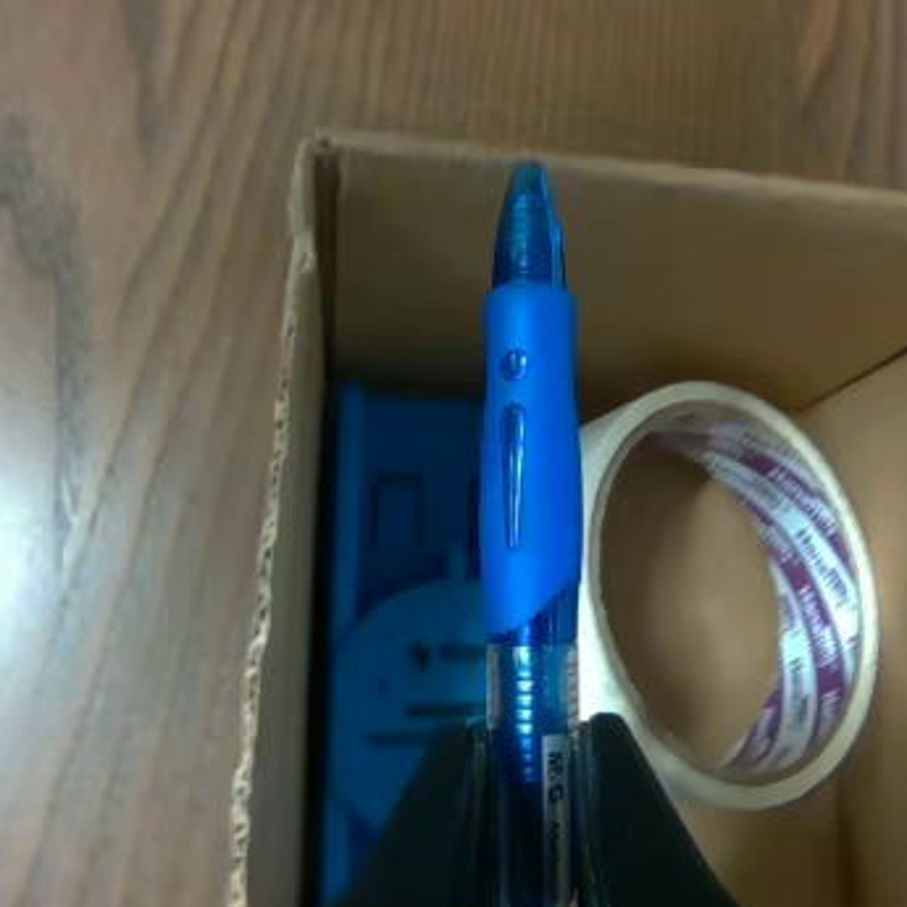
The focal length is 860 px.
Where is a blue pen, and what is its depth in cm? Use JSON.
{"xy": [532, 429], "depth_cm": 9.2}
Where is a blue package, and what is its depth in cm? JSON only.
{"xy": [408, 679], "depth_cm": 17.1}
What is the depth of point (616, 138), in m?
0.25
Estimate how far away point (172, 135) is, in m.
0.22
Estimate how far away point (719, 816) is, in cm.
20.6
